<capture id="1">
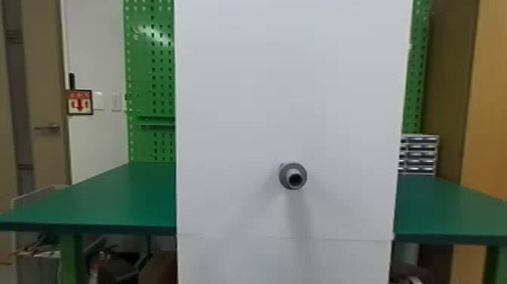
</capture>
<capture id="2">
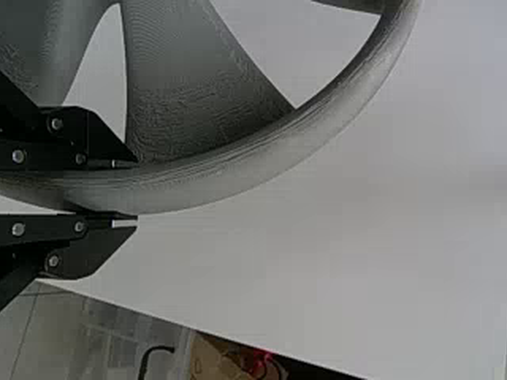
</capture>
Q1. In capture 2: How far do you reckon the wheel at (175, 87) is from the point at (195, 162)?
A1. 53mm.

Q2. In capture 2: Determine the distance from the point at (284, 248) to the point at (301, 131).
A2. 329mm.

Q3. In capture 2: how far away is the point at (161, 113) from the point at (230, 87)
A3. 33mm.

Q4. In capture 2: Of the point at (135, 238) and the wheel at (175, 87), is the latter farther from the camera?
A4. No.

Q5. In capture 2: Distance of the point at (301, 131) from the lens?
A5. 123mm.

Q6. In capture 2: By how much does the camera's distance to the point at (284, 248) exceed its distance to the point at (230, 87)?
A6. 282mm.

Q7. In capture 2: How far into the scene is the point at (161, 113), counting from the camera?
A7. 154mm.

